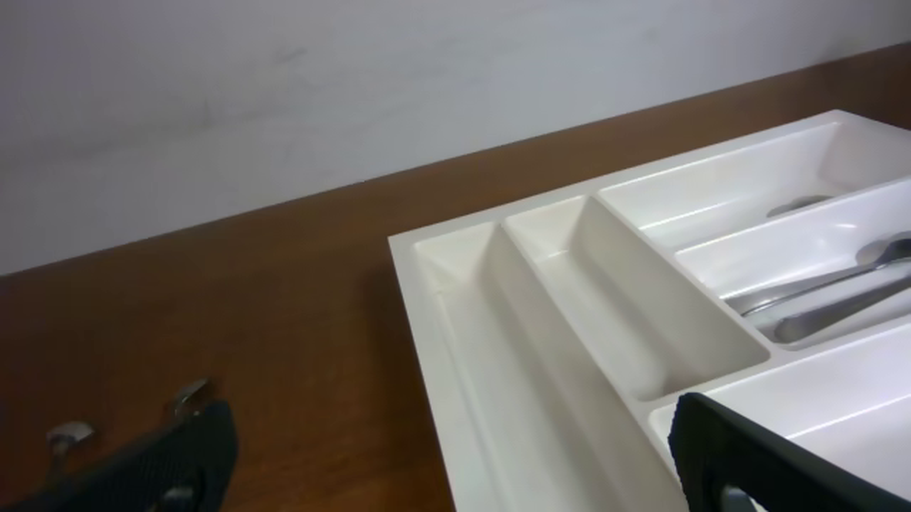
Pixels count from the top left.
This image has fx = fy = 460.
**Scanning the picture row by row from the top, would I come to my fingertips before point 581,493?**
Yes

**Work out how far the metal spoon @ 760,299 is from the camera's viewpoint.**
31.7 centimeters

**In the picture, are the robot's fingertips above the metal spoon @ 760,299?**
No

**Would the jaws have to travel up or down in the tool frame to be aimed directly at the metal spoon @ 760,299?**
Down

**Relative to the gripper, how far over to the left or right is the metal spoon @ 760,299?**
Right 21.1 centimeters

